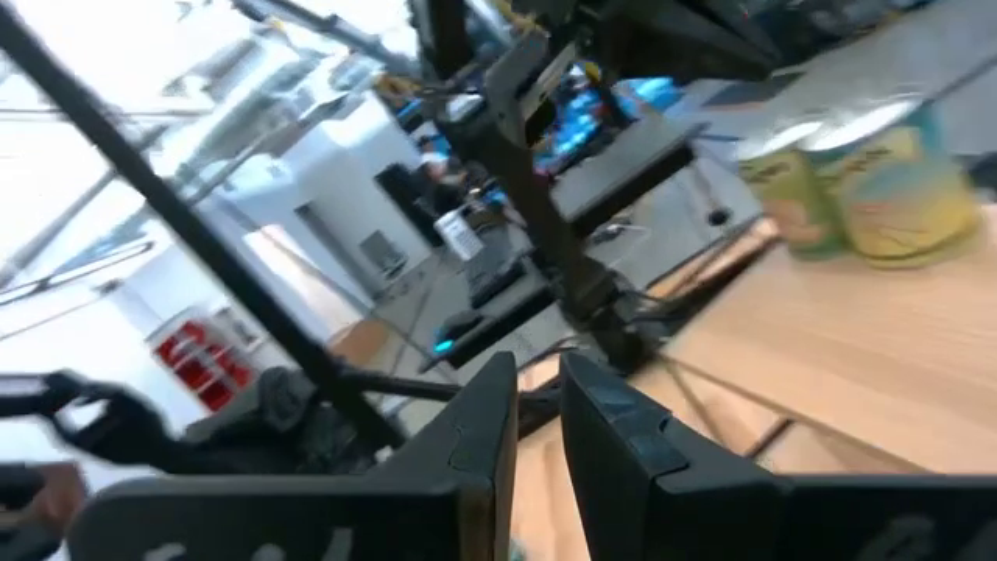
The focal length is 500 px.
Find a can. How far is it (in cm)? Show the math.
Position in the image: (894, 181)
Edges: (860, 114), (934, 260)
Apparent size = √((934 - 860)² + (260 - 114)²) = 164 px
Physical size ≈ 10.3 cm
Depth = focal length × physical size / apparent size = 500 × 10.3 / 164 = 31.4 cm
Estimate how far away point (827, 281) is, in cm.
36.6
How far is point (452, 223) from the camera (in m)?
3.462
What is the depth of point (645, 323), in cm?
72.4
